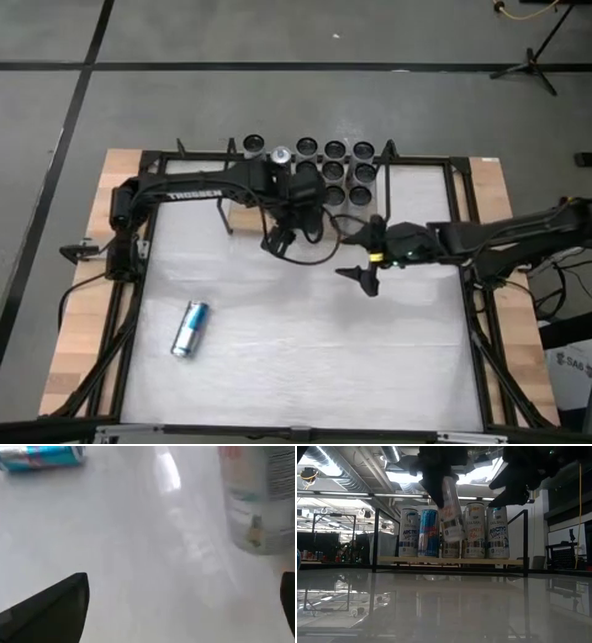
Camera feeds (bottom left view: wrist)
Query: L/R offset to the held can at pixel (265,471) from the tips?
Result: Right 4.7 centimetres
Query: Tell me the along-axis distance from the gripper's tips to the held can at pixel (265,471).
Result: 5.9 centimetres
